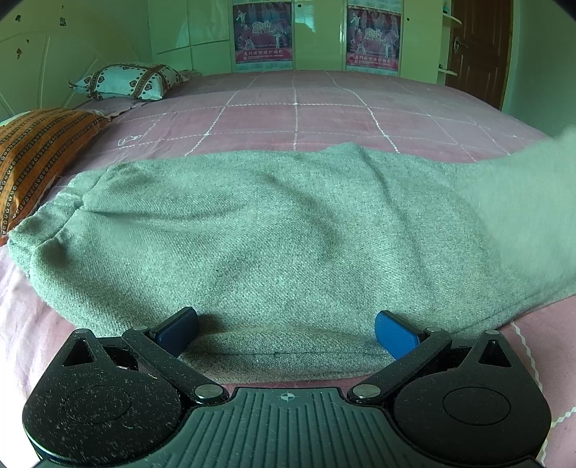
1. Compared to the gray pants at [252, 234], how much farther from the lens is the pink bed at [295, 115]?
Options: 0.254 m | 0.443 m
0.254 m
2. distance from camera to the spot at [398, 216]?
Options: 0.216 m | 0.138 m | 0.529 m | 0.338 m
0.216 m
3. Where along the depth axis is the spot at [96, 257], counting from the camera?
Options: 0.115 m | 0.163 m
0.163 m
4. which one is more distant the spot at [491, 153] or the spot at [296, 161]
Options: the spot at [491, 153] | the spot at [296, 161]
the spot at [491, 153]
